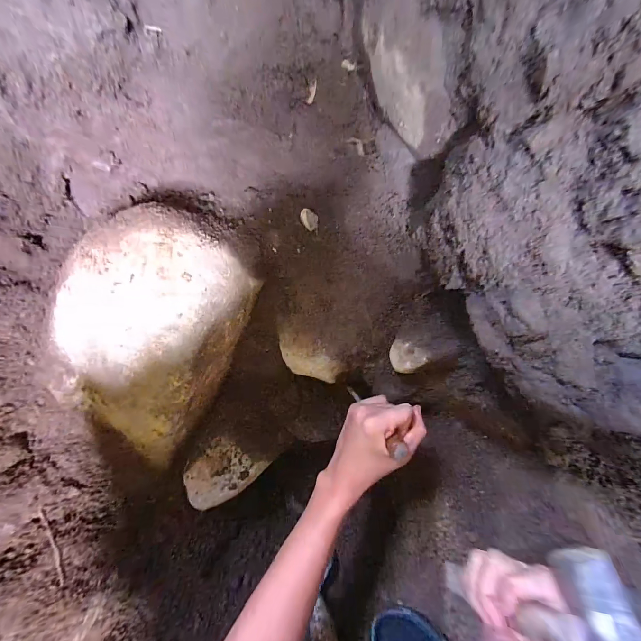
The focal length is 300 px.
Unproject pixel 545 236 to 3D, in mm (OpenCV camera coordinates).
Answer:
(151, -56, 205)

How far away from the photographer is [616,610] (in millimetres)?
145

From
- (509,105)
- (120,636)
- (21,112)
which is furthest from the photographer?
(120,636)

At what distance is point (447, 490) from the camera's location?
447 mm

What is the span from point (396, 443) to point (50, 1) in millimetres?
516

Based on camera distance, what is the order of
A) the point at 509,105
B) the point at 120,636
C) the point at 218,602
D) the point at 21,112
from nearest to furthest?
the point at 509,105, the point at 21,112, the point at 120,636, the point at 218,602

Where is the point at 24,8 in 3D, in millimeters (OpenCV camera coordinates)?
(-257, -271, 264)

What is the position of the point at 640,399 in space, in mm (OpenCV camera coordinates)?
(210, 52, 199)

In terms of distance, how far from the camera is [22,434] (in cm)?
42.5

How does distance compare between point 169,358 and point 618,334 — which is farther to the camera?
point 169,358

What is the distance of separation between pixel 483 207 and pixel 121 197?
17.28 inches

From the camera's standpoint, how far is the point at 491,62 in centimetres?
19.0

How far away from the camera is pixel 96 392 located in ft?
1.296

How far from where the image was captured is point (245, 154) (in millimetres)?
404

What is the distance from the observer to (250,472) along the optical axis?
0.453 m

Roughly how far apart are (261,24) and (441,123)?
0.217 meters

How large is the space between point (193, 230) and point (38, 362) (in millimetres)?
307

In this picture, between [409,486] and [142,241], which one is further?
[409,486]

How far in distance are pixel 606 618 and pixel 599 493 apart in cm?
24.4

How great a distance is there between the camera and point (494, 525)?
1.367 feet

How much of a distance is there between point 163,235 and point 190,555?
1.578 feet

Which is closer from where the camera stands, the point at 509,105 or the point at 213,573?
the point at 509,105

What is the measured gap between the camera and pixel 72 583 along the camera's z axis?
0.387 metres
